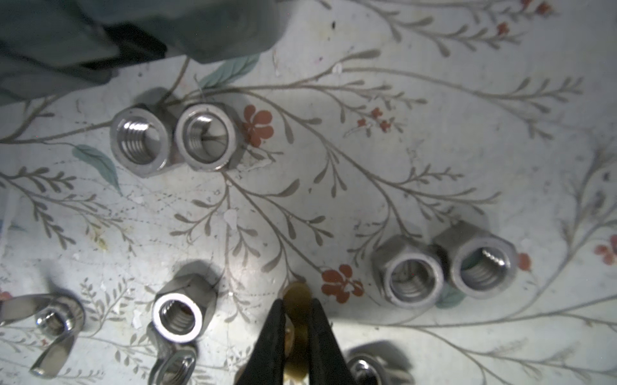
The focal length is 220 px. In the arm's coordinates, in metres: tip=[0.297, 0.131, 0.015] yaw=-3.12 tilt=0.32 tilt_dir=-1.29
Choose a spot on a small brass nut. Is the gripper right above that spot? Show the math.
Small brass nut: at (296, 295)
Spot straight below the gripper: (295, 306)
Offset right in the image ≈ 0.000 m
Offset up in the image ≈ 0.004 m
Image right, in the arm's axes = (cos(yaw), sin(yaw)) = (cos(-3.12), sin(-3.12)) = (-1.000, -0.022)
Image up, in the arm's axes = (-sin(yaw), cos(yaw)) = (0.022, -1.000)
Move = offset right × image right + offset up × image up = 0.000 × (-1.000, -0.022) + 0.004 × (0.022, -1.000) = (0.000, -0.004) m
Target = tip + move = (0.297, 0.131) + (0.000, -0.004) = (0.297, 0.127) m
Length of the move = √(0.000² + (-0.004)²) = 0.004 m
Lined up (within 0.02 m)? 0.004 < 0.02, so yes
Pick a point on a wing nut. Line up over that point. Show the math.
Wing nut: at (50, 329)
Spot straight below the gripper: (295, 306)
Offset right in the image ≈ -0.124 m
Offset up in the image ≈ -0.019 m
Image right, in the arm's axes = (cos(yaw), sin(yaw)) = (cos(-3.12), sin(-3.12)) = (-1.000, -0.022)
Image up, in the arm's axes = (-sin(yaw), cos(yaw)) = (0.022, -1.000)
Move = offset right × image right + offset up × image up = -0.124 × (-1.000, -0.022) + (-0.019) × (0.022, -1.000) = (0.124, 0.022) m
Target = tip + move = (0.297, 0.131) + (0.124, 0.022) = (0.421, 0.153) m
Length of the move = √(0.124² + 0.022²) = 0.126 m
Lined up to begin with (within 0.02 m)? 0.126 ≥ 0.02, so no
